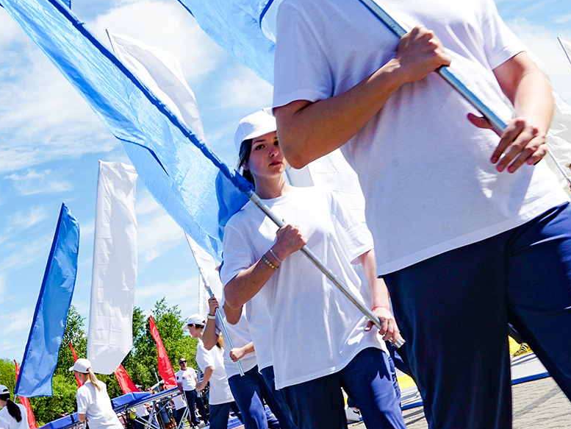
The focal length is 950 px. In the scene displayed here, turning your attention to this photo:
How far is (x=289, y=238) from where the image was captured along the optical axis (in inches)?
160

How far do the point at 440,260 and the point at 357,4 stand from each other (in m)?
0.78

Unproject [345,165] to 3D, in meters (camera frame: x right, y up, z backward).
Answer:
(0.72, 0.61, -11.90)

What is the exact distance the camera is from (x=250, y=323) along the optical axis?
6.11 metres

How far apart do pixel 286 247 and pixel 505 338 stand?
1.58 m

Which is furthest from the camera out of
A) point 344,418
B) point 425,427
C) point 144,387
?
point 144,387

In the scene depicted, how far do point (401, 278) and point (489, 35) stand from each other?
2.65ft

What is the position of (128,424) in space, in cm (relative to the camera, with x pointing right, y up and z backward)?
(-483, -647, -2894)

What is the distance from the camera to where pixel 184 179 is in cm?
631

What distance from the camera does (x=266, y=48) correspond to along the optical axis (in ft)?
13.8

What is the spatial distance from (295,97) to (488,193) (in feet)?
1.97

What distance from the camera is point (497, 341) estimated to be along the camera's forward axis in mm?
2631

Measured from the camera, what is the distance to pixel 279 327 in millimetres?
4411

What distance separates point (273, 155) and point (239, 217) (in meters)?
0.35

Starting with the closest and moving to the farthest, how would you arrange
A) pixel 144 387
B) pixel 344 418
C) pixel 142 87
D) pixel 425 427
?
pixel 344 418 → pixel 142 87 → pixel 425 427 → pixel 144 387

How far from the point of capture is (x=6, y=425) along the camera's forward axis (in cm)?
1297

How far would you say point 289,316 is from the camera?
4381 mm

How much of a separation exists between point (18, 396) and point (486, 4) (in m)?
10.0

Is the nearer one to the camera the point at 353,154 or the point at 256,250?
the point at 353,154

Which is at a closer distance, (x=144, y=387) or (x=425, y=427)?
(x=425, y=427)

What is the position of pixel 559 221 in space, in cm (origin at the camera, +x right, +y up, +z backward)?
(72, -2, -262)

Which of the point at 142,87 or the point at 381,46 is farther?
the point at 142,87

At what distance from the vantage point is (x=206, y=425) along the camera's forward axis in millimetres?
29298
